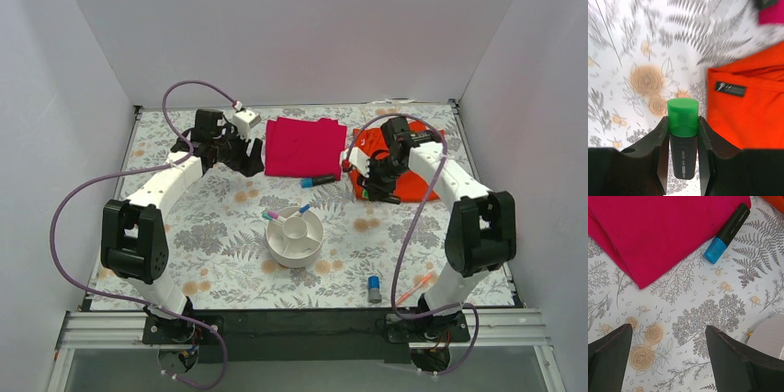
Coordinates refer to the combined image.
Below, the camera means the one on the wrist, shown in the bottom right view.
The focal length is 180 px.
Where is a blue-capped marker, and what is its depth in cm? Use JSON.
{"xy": [727, 227], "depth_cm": 28.1}
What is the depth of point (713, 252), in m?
0.28
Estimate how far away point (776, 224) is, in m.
0.32
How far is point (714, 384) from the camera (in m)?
0.29
